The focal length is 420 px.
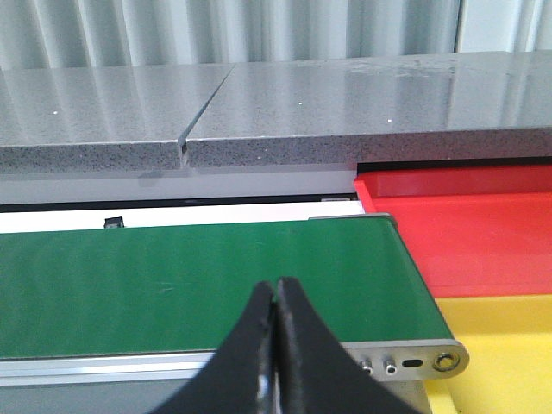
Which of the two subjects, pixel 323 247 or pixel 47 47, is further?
pixel 47 47

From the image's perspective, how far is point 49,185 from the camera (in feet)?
1.87

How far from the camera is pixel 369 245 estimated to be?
343 millimetres

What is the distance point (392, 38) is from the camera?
102.5 cm

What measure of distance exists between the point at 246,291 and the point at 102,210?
34.6 cm

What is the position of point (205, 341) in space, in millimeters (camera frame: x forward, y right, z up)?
(259, -41, -87)

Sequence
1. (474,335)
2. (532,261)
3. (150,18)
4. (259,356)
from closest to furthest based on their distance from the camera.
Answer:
(259,356), (474,335), (532,261), (150,18)

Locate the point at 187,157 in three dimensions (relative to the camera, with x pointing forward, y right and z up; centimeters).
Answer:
(53.3, -10.8, 5.0)

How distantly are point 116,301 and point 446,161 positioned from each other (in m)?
0.43

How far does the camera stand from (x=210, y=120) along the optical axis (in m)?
0.60

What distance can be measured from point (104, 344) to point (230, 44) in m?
0.91

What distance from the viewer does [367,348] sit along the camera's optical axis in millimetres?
247

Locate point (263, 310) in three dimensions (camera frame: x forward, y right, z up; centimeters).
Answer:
(9.3, -0.2, -2.5)

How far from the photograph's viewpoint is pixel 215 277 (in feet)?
1.03

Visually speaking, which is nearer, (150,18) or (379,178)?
(379,178)

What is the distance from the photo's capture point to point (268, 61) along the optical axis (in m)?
1.05

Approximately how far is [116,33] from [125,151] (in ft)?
2.24

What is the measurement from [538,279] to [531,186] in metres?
0.19

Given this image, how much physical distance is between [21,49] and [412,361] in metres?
1.20

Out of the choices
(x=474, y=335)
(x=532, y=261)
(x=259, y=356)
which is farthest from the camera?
(x=532, y=261)

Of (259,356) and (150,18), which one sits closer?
(259,356)

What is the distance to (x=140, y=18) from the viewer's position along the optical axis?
103.5 cm

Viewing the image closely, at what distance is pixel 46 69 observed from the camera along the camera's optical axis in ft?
3.54
